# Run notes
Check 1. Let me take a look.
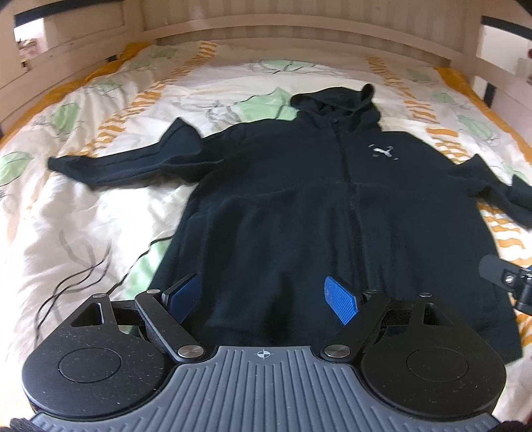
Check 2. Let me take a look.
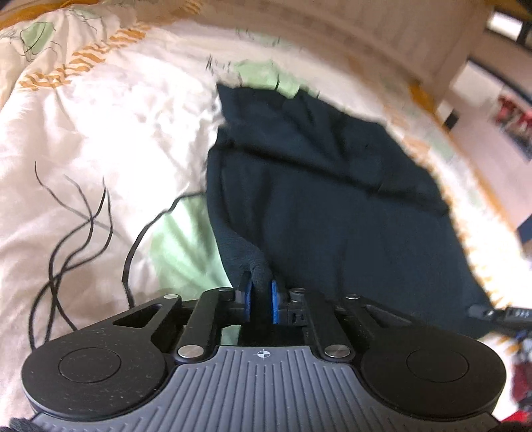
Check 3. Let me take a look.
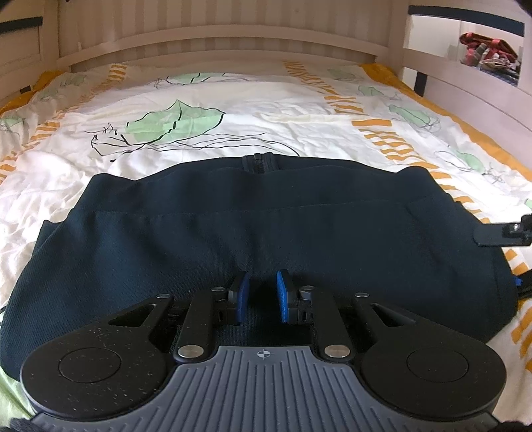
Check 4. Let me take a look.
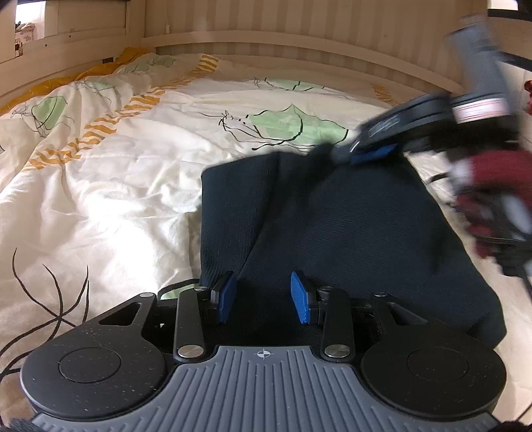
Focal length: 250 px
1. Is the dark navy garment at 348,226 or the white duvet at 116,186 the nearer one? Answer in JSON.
{"answer": "dark navy garment"}
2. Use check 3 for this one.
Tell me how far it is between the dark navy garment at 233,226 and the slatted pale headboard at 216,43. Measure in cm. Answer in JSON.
{"answer_cm": 119.4}
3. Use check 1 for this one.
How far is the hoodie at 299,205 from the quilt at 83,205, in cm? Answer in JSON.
{"answer_cm": 31.2}
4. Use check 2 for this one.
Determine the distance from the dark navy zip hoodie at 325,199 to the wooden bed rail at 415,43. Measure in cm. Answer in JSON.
{"answer_cm": 144.9}
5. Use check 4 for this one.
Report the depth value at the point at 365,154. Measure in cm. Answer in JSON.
{"answer_cm": 17.9}
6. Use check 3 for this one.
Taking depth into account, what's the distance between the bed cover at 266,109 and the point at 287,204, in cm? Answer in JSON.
{"answer_cm": 38.7}
